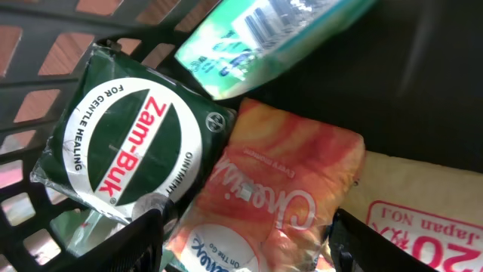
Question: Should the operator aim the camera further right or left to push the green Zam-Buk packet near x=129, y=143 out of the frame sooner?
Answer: Right.

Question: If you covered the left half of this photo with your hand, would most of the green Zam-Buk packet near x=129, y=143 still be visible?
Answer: No.

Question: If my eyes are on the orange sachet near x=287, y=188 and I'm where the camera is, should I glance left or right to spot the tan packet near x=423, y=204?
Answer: Right.

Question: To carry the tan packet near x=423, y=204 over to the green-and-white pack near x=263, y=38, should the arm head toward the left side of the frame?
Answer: Yes.

